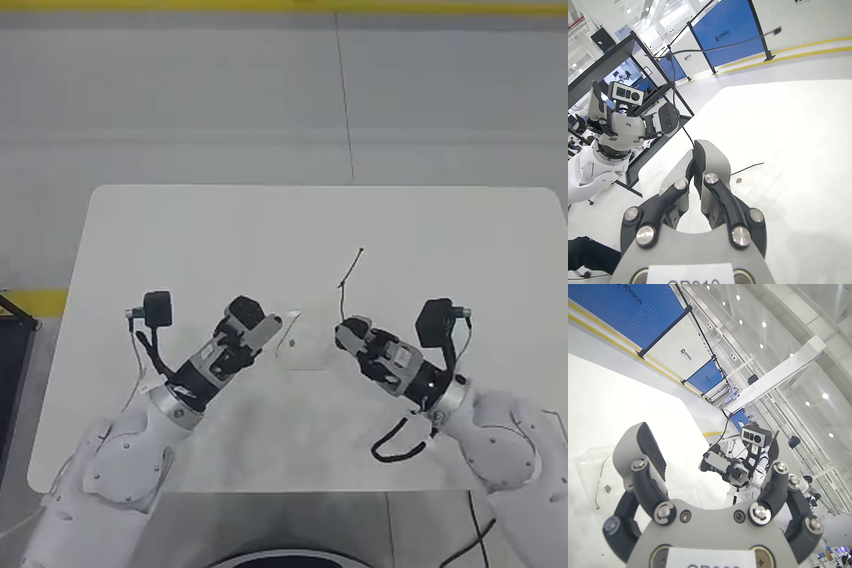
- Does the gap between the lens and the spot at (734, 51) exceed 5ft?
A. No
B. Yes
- B
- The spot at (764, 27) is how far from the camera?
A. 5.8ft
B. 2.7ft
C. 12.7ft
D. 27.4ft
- A
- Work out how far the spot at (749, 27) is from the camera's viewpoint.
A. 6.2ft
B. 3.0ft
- A
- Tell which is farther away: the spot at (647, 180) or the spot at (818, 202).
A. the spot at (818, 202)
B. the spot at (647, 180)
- B
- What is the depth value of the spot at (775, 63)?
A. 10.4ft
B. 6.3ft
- B
